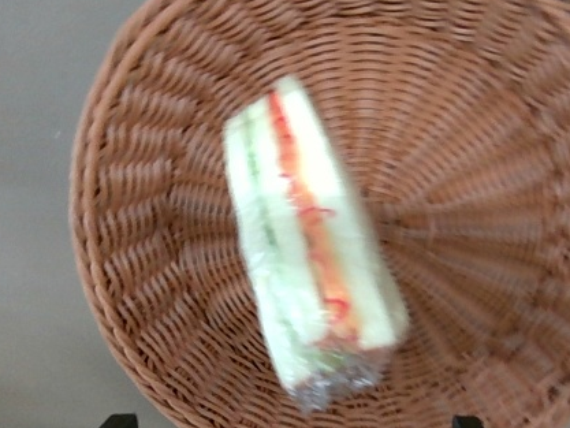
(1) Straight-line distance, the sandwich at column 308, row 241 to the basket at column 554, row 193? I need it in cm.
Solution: The distance is about 15.2 centimeters.
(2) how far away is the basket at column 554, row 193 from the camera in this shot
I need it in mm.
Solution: Roughly 279 millimeters from the viewpoint.
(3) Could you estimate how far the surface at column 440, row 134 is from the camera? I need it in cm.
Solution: That's 28.5 centimeters.
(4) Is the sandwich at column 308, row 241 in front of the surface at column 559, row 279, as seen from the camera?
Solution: yes
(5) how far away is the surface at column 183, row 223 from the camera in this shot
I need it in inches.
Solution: 12.6 inches, roughly.
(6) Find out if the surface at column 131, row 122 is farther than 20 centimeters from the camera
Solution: yes
